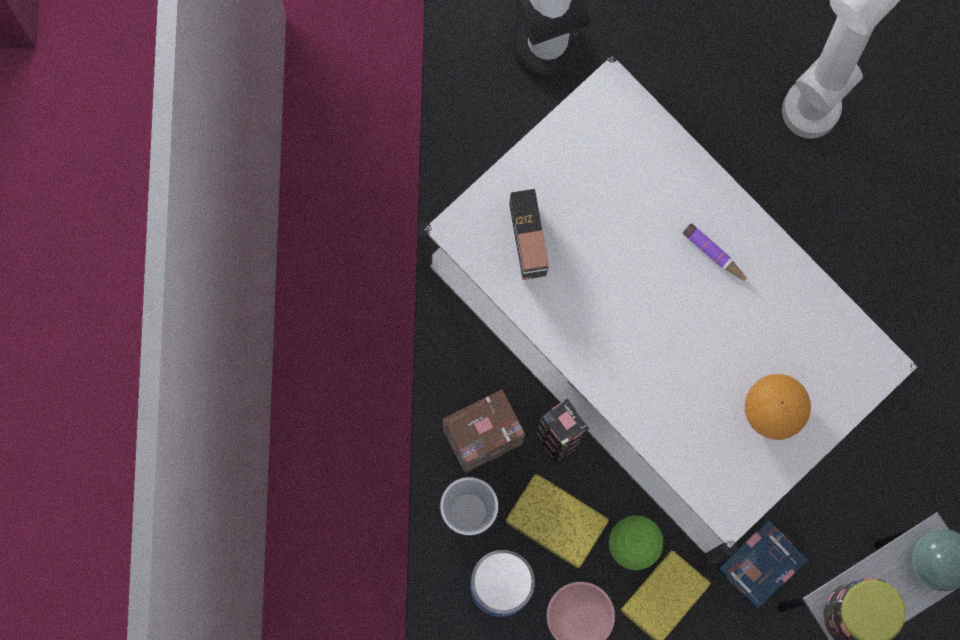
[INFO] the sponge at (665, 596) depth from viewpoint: 286 centimetres.
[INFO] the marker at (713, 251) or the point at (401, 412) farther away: The point at (401, 412).
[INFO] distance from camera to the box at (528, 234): 268 centimetres.
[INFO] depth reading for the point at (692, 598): 286 centimetres.
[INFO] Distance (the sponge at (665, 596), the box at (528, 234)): 49 centimetres.
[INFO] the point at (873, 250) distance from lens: 296 centimetres.
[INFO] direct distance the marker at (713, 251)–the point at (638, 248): 9 centimetres.
